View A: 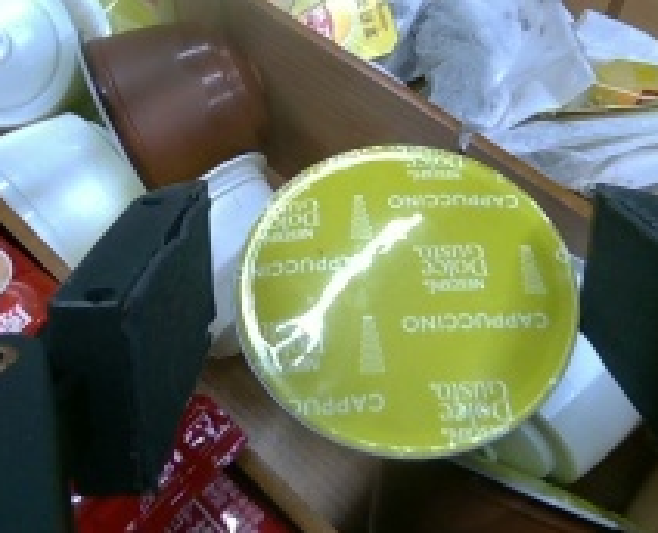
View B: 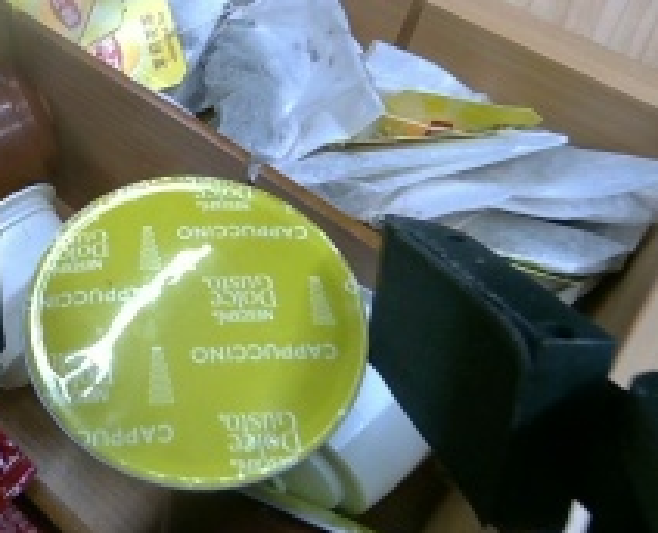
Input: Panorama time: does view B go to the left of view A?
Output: no
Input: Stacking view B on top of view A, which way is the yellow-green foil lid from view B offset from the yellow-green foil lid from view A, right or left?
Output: left
